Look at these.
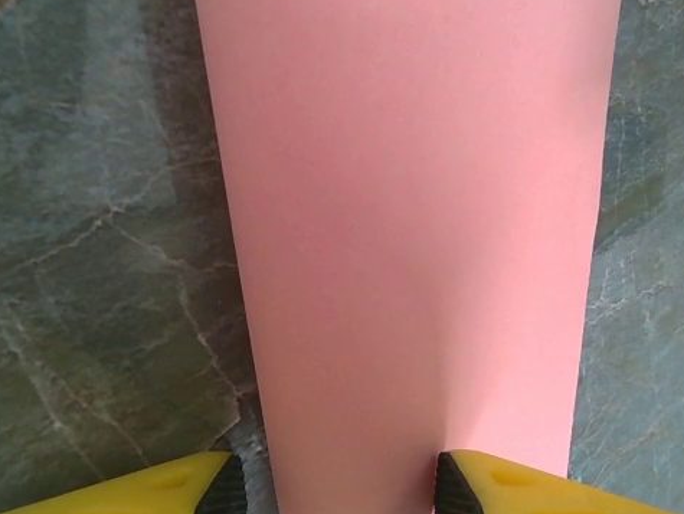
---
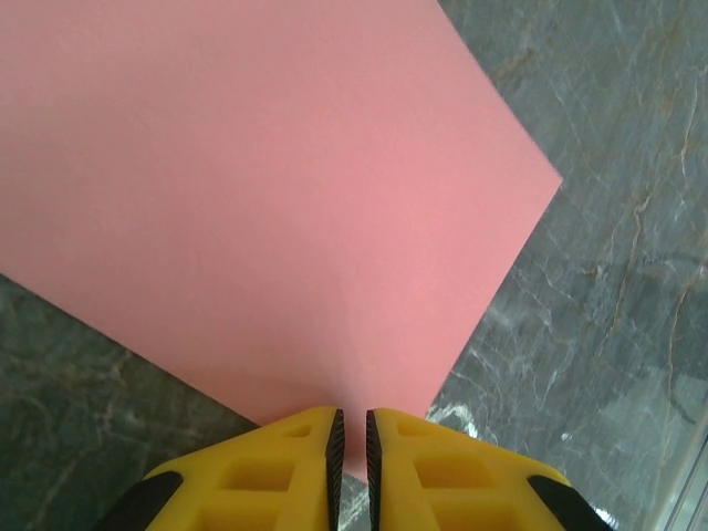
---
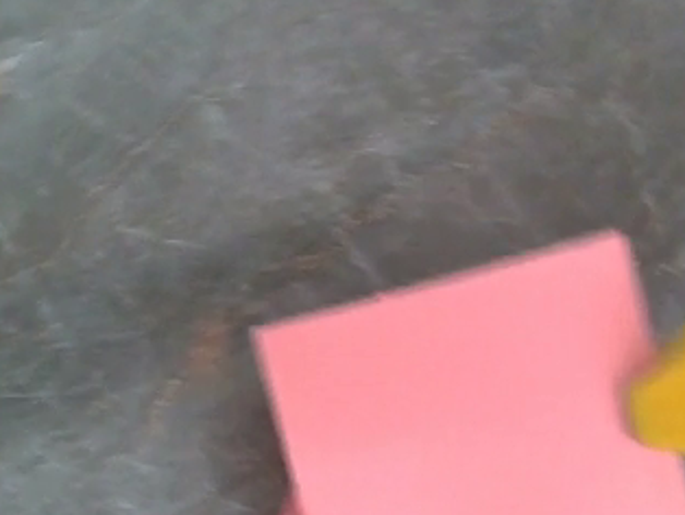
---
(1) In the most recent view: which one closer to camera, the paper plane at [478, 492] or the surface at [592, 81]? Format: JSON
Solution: {"value": "paper plane at [478, 492]"}
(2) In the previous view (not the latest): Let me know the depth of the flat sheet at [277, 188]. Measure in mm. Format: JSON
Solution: {"value_mm": 82}
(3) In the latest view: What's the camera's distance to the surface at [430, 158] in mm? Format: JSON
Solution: {"value_mm": 321}
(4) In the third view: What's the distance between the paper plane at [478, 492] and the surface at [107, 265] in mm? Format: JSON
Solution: {"value_mm": 129}
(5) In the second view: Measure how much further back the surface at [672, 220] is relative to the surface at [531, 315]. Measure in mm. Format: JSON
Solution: {"value_mm": 56}
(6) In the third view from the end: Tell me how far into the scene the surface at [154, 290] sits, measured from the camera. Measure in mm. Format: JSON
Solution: {"value_mm": 76}
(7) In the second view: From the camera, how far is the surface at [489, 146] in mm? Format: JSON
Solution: {"value_mm": 116}
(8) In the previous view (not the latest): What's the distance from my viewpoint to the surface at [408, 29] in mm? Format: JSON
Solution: {"value_mm": 96}
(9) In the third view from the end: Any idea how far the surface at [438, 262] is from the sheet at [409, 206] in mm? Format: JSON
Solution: {"value_mm": 12}
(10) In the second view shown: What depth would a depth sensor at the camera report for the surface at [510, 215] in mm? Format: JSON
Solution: {"value_mm": 124}
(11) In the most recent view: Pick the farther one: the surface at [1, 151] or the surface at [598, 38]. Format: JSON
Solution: {"value": "surface at [598, 38]"}
